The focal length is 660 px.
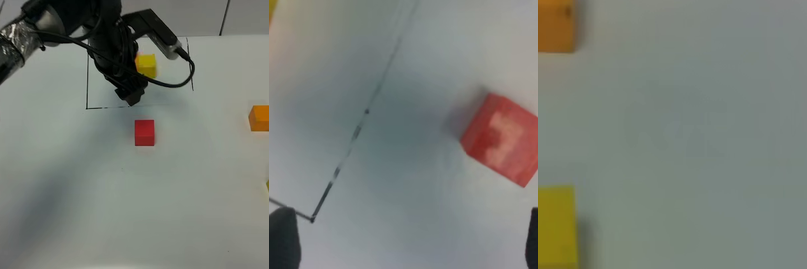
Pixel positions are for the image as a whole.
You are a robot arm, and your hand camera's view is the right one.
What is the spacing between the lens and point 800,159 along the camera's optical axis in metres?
0.42

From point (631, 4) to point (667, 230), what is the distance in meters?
0.18

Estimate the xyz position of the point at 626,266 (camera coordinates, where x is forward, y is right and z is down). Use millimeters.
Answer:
(366, -25, 73)

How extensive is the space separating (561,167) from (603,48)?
9.7 centimetres

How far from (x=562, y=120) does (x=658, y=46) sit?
89 millimetres

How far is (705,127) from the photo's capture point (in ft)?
1.39

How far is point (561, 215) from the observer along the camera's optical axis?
33.4 centimetres

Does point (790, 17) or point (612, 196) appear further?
point (790, 17)

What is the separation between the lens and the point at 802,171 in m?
0.41

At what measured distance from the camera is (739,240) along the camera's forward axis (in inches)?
15.08

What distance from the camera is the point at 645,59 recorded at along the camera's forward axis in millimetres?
451

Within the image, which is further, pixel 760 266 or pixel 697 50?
pixel 697 50

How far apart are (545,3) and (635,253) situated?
16.4 centimetres

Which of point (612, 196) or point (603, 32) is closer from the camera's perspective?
point (612, 196)

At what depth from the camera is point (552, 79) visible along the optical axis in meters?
0.43

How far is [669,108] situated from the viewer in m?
0.43

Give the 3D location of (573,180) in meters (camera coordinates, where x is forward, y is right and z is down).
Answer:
(0.394, -0.059, 0.027)
